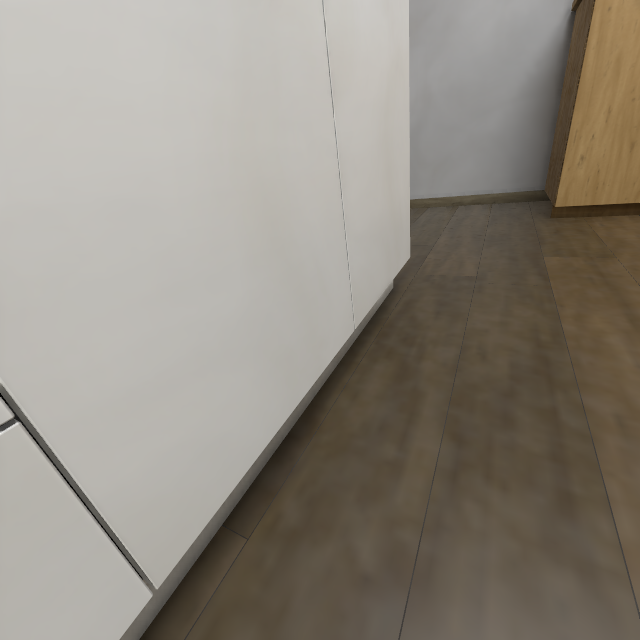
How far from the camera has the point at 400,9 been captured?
643 millimetres

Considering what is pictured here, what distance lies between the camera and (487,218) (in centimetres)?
165.6

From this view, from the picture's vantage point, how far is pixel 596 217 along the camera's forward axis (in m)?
1.403

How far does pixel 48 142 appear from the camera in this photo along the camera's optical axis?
171 mm

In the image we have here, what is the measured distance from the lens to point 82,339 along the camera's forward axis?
0.642 ft

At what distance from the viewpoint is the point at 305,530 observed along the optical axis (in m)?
0.389

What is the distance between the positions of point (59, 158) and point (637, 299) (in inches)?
42.37

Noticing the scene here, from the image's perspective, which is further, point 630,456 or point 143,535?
point 630,456

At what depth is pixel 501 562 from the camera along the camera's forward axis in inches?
13.14

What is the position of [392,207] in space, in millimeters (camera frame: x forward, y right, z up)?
(736, 169, 262)

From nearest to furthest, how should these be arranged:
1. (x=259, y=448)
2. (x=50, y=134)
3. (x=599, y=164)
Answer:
(x=50, y=134) → (x=259, y=448) → (x=599, y=164)

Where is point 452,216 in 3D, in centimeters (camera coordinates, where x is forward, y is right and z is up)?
(181.0, 76.0, 59.4)

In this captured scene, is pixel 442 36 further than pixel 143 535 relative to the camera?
Yes

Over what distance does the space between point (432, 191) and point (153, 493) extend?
2.275 metres

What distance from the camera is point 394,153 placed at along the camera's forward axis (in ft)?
2.320

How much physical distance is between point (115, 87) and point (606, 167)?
5.773 feet

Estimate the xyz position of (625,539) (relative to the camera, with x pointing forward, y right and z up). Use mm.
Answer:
(337, 326, -234)

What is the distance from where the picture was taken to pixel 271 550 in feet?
1.229

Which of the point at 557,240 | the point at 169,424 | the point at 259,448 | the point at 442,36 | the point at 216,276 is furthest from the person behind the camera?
the point at 442,36

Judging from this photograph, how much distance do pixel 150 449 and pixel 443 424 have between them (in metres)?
0.424

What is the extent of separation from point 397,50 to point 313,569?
0.904m

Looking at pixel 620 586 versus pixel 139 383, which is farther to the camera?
pixel 620 586

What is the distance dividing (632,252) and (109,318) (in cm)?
140.6
